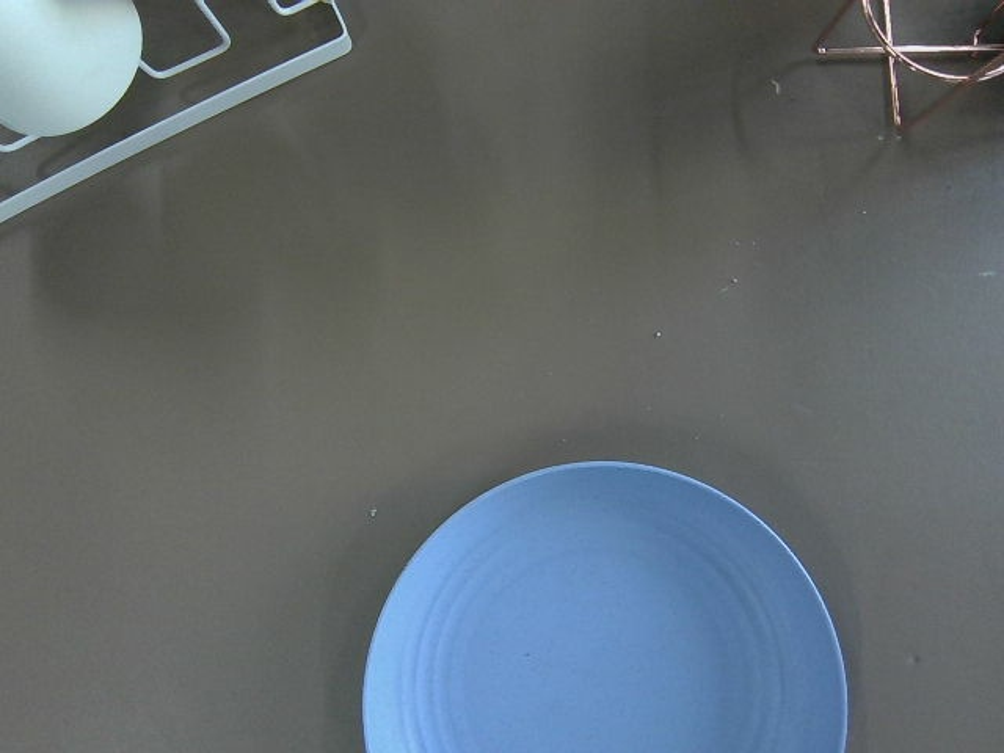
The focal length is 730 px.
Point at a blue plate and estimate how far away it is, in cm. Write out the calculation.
Pixel: (607, 620)
Endpoints: (385, 607), (825, 607)
Size in the image = 825 − 385 = 440 px
Actual size ≈ 20.9 cm
Distance from the camera = focal length × actual size ÷ size in the image = 730 × 20.9 ÷ 440 = 34.7 cm
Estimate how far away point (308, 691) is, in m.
0.365
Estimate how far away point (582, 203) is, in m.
0.380
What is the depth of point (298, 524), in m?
0.369
